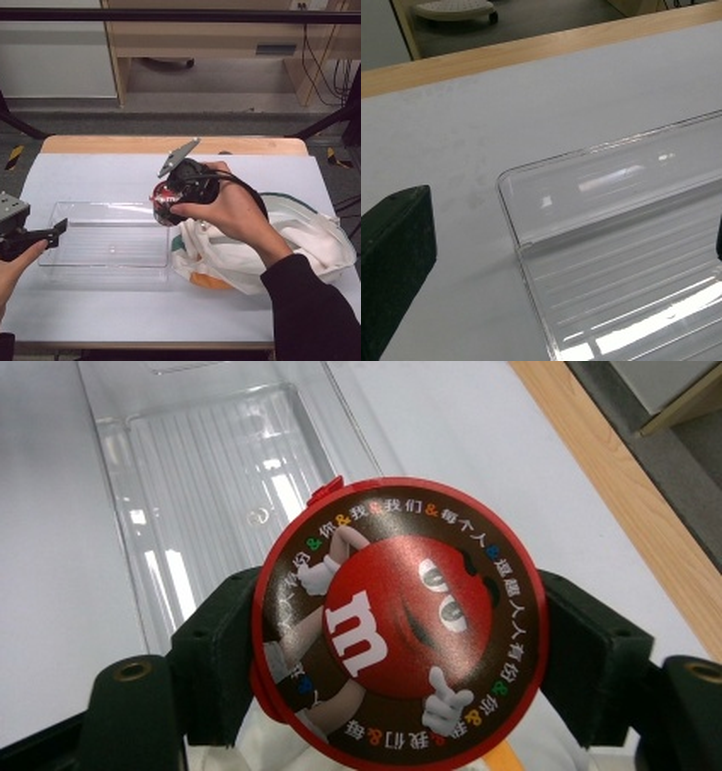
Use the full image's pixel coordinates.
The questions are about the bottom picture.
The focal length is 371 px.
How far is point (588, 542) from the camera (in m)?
0.332
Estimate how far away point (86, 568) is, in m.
0.261
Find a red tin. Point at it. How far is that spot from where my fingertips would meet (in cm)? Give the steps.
Where the fingertips would meet: pixel (389, 587), depth ~ 11.2 cm
Red tin: pixel (395, 624), depth ~ 8.1 cm
Forward = object depth - fingertip depth = 8.1 - 11.2 = -3.1 cm
Right of the fingertips ~ -0.1 cm
Down from the fingertips ~ 0.6 cm
Total distance = sqrt(forward**2 + right**2 + down**2) = sqrt((-3.1)**2 + (-0.1)**2 + 0.6**2) = 3.2 cm
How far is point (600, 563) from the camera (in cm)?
32.6
